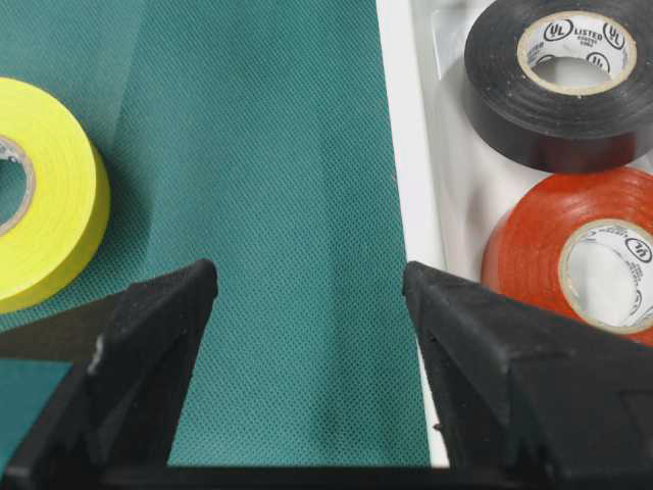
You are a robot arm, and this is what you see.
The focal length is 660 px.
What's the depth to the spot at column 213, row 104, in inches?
9.4

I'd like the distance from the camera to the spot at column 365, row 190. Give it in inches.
9.2

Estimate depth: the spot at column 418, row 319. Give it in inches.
5.6

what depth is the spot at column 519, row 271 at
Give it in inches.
8.1

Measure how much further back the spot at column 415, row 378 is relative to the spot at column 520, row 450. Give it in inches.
4.9

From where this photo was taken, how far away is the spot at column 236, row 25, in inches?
9.7

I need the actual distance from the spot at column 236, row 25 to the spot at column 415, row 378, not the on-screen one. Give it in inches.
5.7

